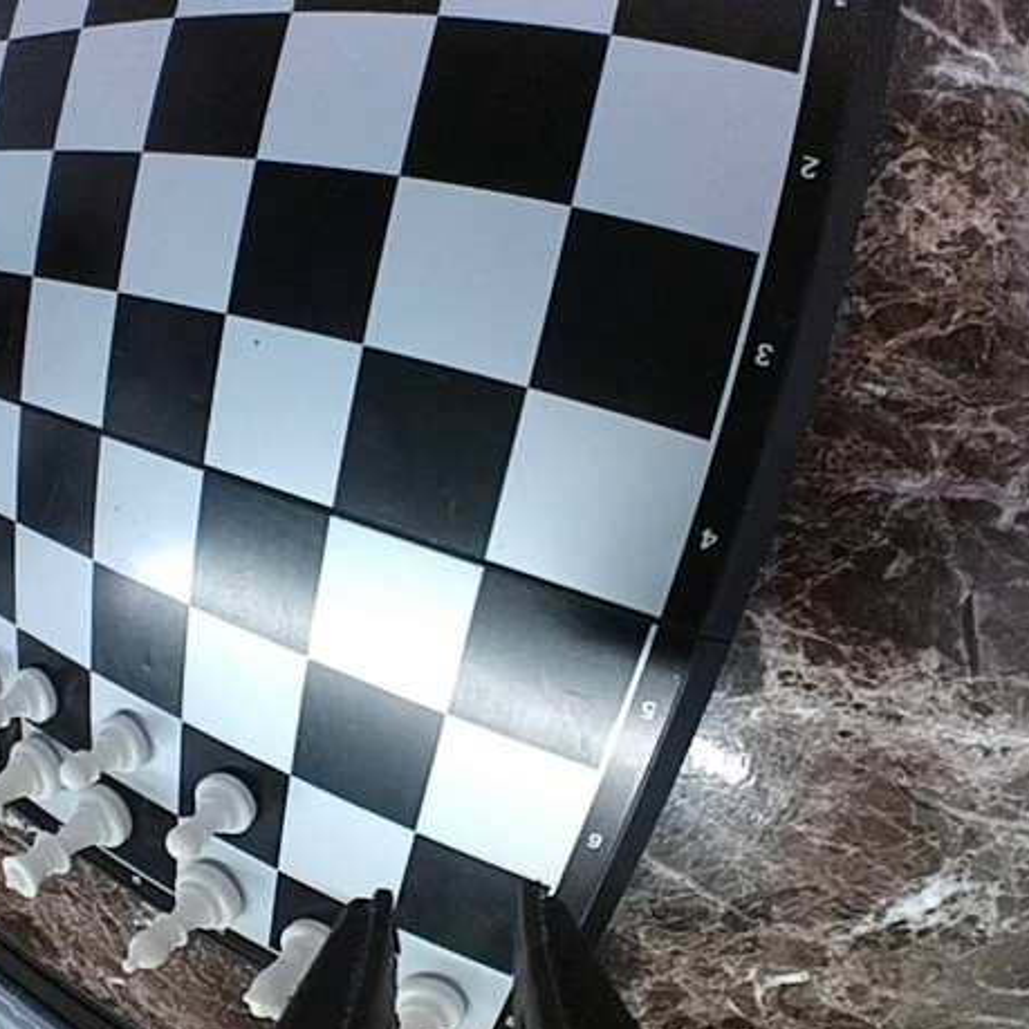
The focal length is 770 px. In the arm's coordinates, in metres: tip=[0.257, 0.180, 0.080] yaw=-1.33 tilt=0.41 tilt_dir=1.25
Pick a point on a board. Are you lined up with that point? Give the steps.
Board: pixel (341, 359)
Where the gripper would land: (552, 752)
Error right in the image ≈ -0.041 m
Error up in the image ≈ 0.073 m
Image right, in the arm's axes = (cos(yaw), sin(yaw)) = (cos(-1.33), sin(-1.33)) = (0.238, -0.971)
Image up, in the arm's axes = (-sin(yaw), cos(yaw)) = (0.971, 0.238)
Move = error right × image right + error up × image up = -0.041 × (0.238, -0.971) + 0.073 × (0.971, 0.238) = (0.061, 0.057) m
Goal = tip + move = (0.257, 0.180) + (0.061, 0.057) = (0.318, 0.237) m
Length of the move = √(0.061² + 0.057²) = 0.083 m
Lined up (within 0.02 m)? 0.083 ≥ 0.02, so no
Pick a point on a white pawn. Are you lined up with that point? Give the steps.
White pawn: pixel (207, 891)
Where the gripper would land: (552, 752)
Error right in the image ≈ -0.086 m
Error up in the image ≈ -0.057 m
Image right, in the arm's axes = (cos(yaw), sin(yaw)) = (cos(-1.33), sin(-1.33)) = (0.238, -0.971)
Image up, in the arm's axes = (-sin(yaw), cos(yaw)) = (0.971, 0.238)
Move = error right × image right + error up × image up = -0.086 × (0.238, -0.971) + (-0.057) × (0.971, 0.238) = (-0.076, 0.070) m
Goal = tip + move = (0.257, 0.180) + (-0.076, 0.070) = (0.181, 0.250) m
Length of the move = √((-0.076)² + 0.070²) = 0.103 m
Lined up (within 0.02 m)? 0.103 ≥ 0.02, so no
